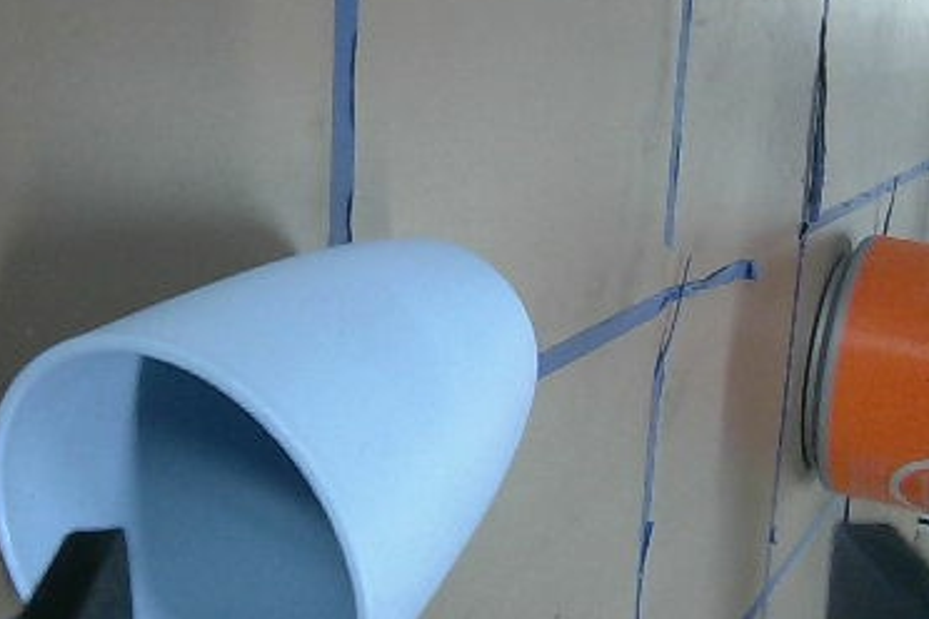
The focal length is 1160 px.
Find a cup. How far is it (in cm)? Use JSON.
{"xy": [293, 435], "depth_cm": 17.7}
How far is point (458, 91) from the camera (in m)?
0.337
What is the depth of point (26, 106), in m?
0.207
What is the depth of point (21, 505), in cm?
21.0
